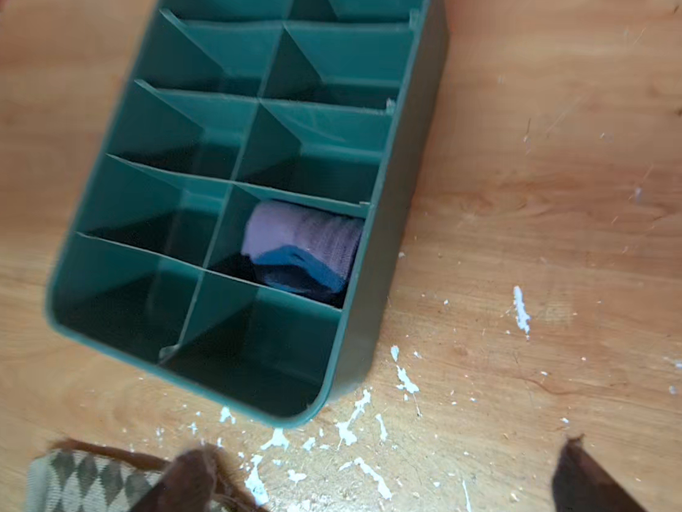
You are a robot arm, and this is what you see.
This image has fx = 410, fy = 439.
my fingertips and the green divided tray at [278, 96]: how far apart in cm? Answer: 28.0 centimetres
